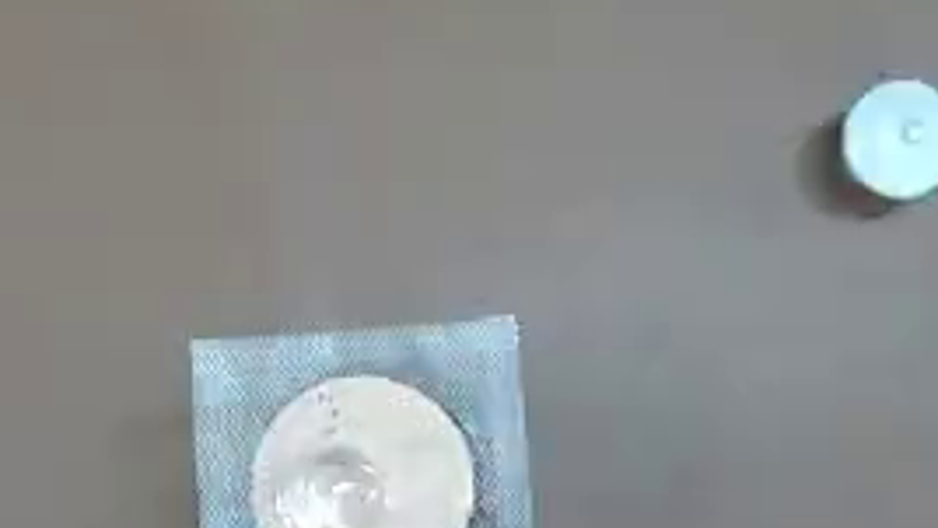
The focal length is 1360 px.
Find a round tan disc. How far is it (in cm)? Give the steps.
Position in the image: (362, 477)
Opposite edges: (253, 489), (474, 489)
Span in pixels = 474 - 253 = 221 px
True span ≈ 8.2 cm
Depth = focal length · true span / span in pixels = 1360 · 8.2 / 221 = 50.5 cm
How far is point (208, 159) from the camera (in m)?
0.642
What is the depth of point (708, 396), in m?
0.630
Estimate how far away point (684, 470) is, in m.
0.630
